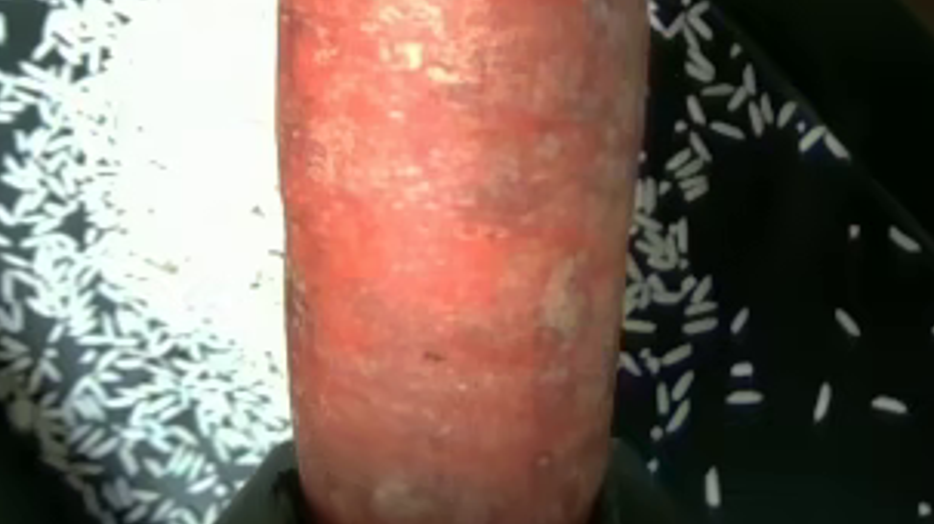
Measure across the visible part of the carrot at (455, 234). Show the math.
Real span ≈ 2.4 cm
Endpoints: (288, 234), (624, 234)
Apparent span = 624 − 288 = 336 px
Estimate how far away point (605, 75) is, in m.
0.07
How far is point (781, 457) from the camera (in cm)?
19.5
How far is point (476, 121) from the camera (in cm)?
6.4
